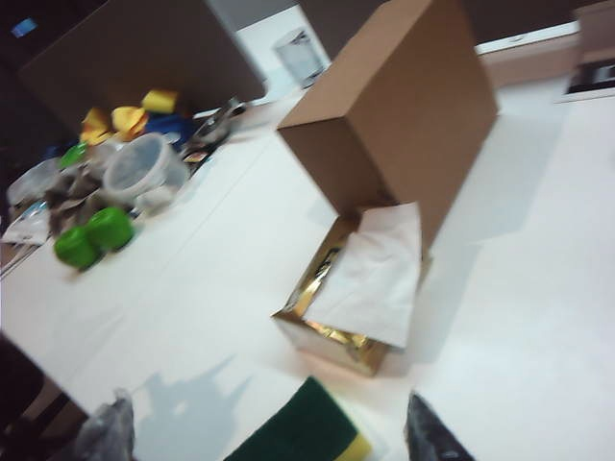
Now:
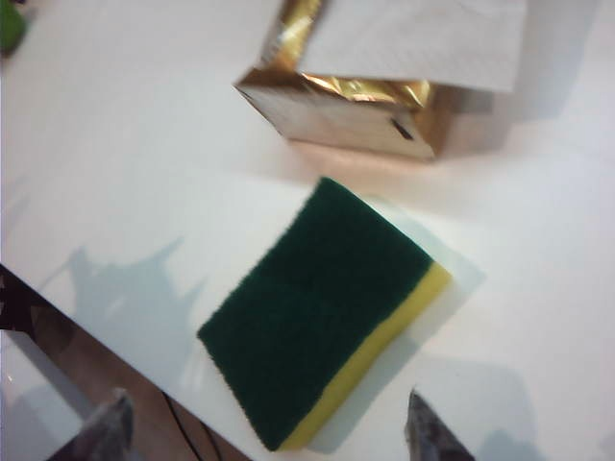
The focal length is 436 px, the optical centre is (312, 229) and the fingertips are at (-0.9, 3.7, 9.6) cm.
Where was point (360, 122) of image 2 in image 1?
[332, 349]
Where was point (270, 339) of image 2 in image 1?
out of view
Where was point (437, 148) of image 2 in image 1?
[375, 369]
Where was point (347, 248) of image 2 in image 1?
[316, 419]
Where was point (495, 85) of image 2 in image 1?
[396, 343]
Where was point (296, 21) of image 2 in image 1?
[306, 291]
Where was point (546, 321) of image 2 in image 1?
out of view
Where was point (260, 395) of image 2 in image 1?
out of view
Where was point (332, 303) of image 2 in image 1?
[304, 451]
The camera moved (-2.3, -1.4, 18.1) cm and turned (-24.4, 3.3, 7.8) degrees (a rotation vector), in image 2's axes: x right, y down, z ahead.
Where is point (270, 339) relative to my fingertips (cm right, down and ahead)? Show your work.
Match in image 1: out of view, so can't triangulate
Depth by eye ≈ 19.5 cm
Right of the camera = (x - centre x) × depth / focal length = (270 - 312) × 19.5 / 436 = -1.9 cm
Down from the camera = (y - centre y) × depth / focal length = (339 - 229) × 19.5 / 436 = 4.9 cm
Offset = (right, down, depth) - fingertips = (-1.9, 4.9, 19.5) - (-0.9, 3.7, 9.6) = (-1.0, 1.2, 9.9) cm
Is that point where the fingertips would close? no
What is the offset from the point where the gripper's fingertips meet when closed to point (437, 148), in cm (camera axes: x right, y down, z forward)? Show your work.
Match in image 1: (375, 369)
Lens distortion: small
Corrected for the turn = (375, 369) rotated by (24.4, -3.3, -7.8) degrees = (352, 171)
Disparity in x = 352 - 437 = -85 px
Pixels from centre = 352 - 312 = 40 px
Depth = (focal length × move right - pixels from centre × move ahead) / disparity = (436 × (-2.3) - 40 × 18.1) / (-85) = (-1002.8 - 724) / (-85) = -1726.8 / (-85) = 20.3 cm
Right of the camera = (x - centre x) × depth / focal length = (437 - 312) × 20.3 / 436 = 5.8 cm
Down from the camera = (y - centre y) × depth / focal length = (148 - 229) × 20.3 / 436 = -3.8 cm
Offset = (right, down, depth) - fingertips = (5.8, -3.8, 20.3) - (-0.9, 3.7, 9.6) = (6.7, -7.5, 10.7) cm
Is that point where the fingertips would close? no
